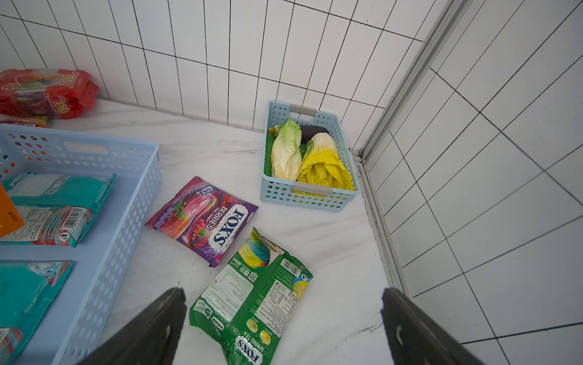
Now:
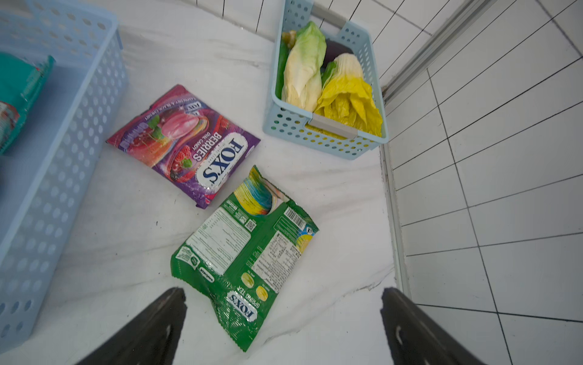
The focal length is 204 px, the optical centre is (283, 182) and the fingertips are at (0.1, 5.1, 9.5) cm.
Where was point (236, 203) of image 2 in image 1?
[240, 259]
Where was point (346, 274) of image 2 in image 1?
[345, 316]
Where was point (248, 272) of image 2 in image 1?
[252, 318]
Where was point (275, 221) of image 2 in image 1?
[274, 272]
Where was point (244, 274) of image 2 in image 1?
[249, 320]
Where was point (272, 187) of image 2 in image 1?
[269, 243]
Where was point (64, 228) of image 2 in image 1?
[114, 292]
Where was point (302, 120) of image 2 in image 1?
[287, 187]
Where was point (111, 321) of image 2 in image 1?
out of view
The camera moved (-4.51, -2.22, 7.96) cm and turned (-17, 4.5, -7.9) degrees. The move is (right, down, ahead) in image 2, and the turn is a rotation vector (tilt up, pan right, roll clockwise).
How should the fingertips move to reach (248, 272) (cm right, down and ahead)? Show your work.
Same point in image 1: (252, 318)
Lens distortion: small, but non-square pixels can throw off triangulation
Depth ≈ 25.4 cm
Right of the camera ≈ -4.3 cm
Down from the camera ≈ 10.4 cm
Offset = (right, down, depth) - fingertips = (-4.3, 10.4, 25.4) - (0.1, 5.1, 9.5) = (-4.4, 5.3, 15.9) cm
If I closed now, would that point be between the fingertips? no
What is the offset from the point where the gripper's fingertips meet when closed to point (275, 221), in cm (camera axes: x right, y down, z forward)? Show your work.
Same point in image 1: (274, 272)
Lens distortion: small
With the camera's turn undone = (274, 272) rotated by (17, -4.5, 7.9) degrees = (252, 204)
Disparity in x = 252 - 275 = -23 px
Pixels from centre = 252 - 283 = -31 px
Depth = (focal length × move right - pixels from centre × move ahead) / disparity = (204 × (-4.51) - (-31) × 7.96) / (-23) = (-920.04 - (-246.76)) / (-23) = -673.28 / (-23) = 29.3 cm
Right of the camera ≈ -1.0 cm
Down from the camera ≈ 5.2 cm
Offset = (right, down, depth) - fingertips = (-1.0, 5.2, 29.3) - (0.1, 5.1, 9.5) = (-1.1, 0.1, 19.8) cm
If I closed now, would that point be between the fingertips? no
